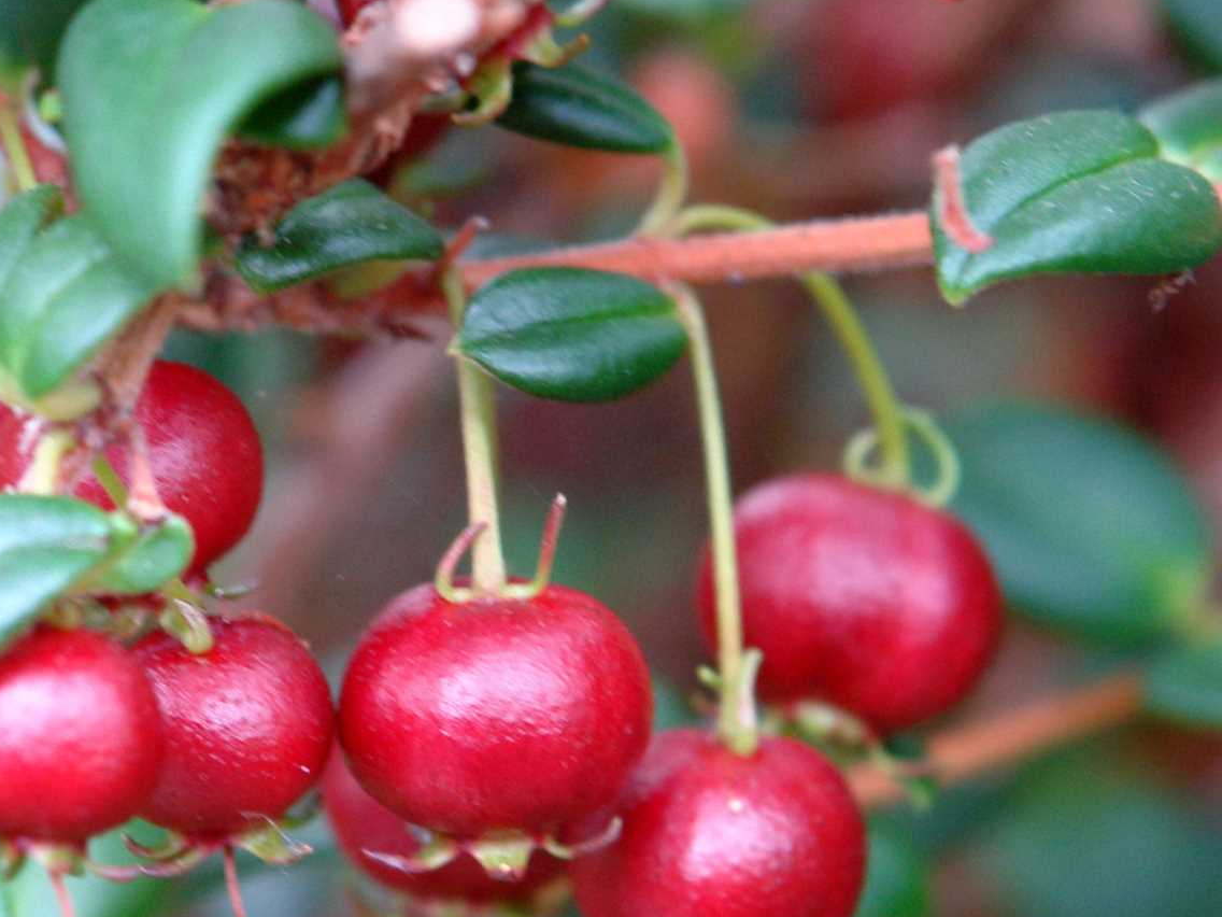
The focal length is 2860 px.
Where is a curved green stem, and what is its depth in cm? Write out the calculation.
Pixel: (720, 538)
Opposite edges: (692, 293), (744, 752)
Apparent size = √((744 - 692)² + (752 - 293)²) = 462 px
Real size ≈ 1.6 cm
Distance = focal length × real size / apparent size = 2860 × 1.6 / 462 = 9.9 cm
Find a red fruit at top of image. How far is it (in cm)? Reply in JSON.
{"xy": [494, 709], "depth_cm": 9.0}
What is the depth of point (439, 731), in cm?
9.0
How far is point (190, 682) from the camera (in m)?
0.089
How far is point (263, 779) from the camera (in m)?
0.089
